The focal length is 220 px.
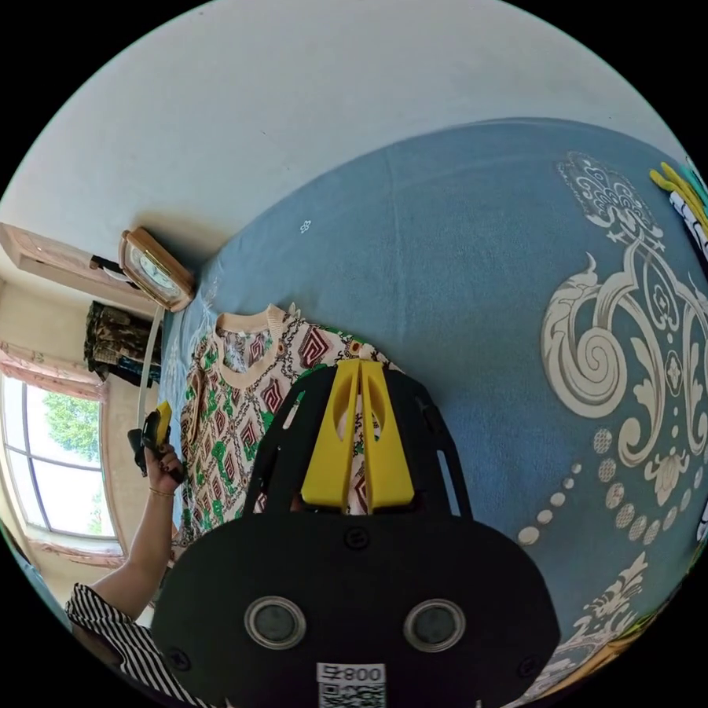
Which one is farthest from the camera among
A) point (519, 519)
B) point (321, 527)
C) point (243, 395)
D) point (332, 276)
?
point (243, 395)

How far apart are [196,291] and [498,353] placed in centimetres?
94.4

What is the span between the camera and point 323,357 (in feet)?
0.836

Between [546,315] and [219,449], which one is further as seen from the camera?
[219,449]

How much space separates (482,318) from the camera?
16.5 centimetres

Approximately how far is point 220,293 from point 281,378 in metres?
0.395

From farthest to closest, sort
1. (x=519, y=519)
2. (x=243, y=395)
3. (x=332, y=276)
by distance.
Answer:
(x=243, y=395) → (x=332, y=276) → (x=519, y=519)

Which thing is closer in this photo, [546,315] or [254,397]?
[546,315]

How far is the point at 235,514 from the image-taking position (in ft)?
1.020

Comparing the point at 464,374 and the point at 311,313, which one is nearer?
the point at 464,374

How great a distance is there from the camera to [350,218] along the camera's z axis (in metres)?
0.281

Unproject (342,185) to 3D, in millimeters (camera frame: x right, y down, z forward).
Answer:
(-21, -286, 312)

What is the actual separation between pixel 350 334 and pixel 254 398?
0.652ft

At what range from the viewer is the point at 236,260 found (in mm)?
499

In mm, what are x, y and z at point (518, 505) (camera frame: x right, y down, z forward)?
(127, 115, 114)

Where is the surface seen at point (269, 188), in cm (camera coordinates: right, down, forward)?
(-19.4, -38.2, 40.2)

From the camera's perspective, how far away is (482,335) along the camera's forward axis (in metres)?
0.163

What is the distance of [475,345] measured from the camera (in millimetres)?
165

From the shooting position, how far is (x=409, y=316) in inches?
8.07

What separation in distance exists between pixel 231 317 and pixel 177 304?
2.356ft

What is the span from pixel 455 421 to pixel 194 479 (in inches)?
26.10

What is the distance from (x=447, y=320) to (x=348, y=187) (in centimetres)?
28.6

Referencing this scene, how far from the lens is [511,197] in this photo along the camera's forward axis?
0.161 meters
